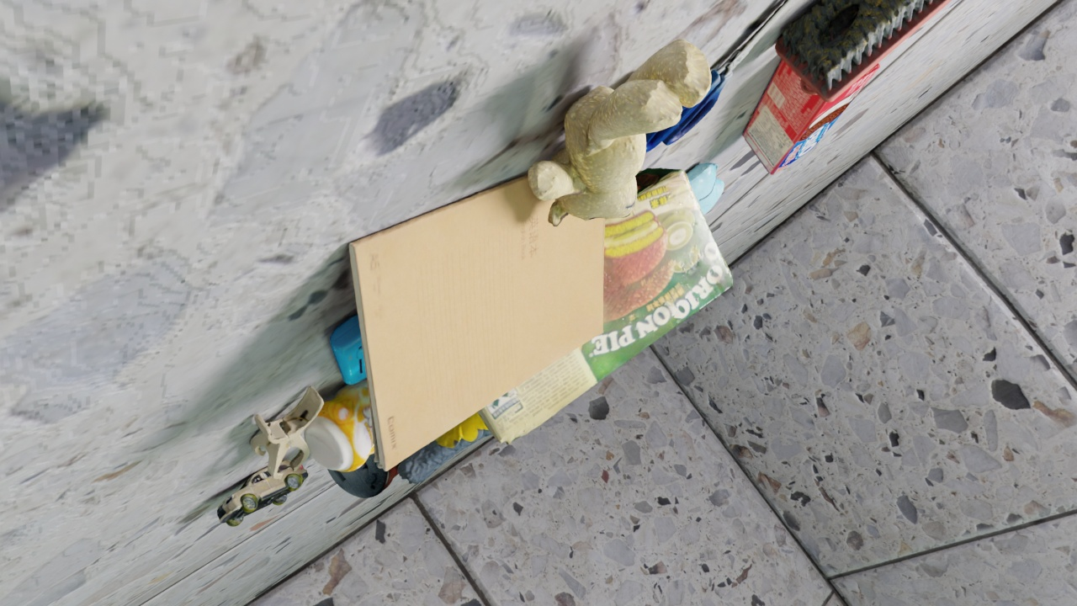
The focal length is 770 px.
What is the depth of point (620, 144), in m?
0.387
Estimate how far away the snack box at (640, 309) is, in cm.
62.8
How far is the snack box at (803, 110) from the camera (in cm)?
71.8
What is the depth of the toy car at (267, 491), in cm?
73.6
